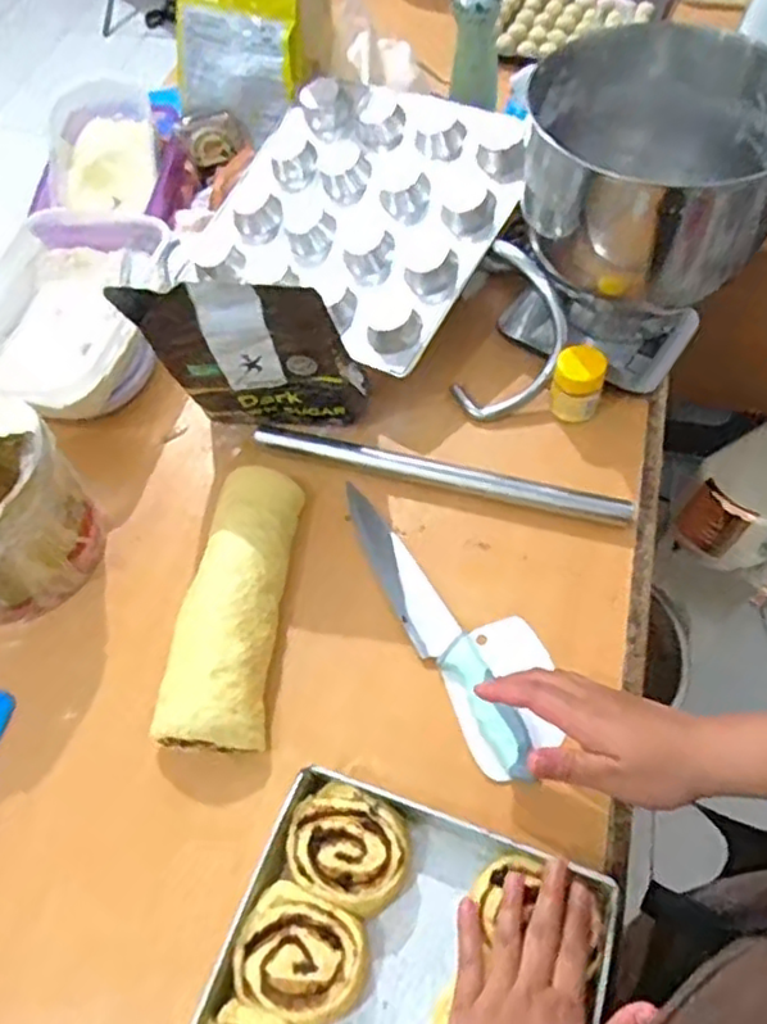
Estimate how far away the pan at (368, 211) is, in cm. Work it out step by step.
Edge pixels: (256, 153), (480, 262)
Physical size across the view ≈ 26.0 cm
Size in the image = √((480 - 256)² + (262 - 153)²) = 249 px
Focal length ≈ 770 px
Depth = focal length × physical size / size in the image = 770 × 26.0 / 249 = 80.4 cm
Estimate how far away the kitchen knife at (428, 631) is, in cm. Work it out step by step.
Edge pixels: (346, 498), (527, 770)
Physical size across the view ≈ 27.2 cm
Size in the image = √((527 - 346)² + (770 - 498)²) = 327 px
Depth = focal length × physical size / size in the image = 770 × 27.2 / 327 = 64.0 cm
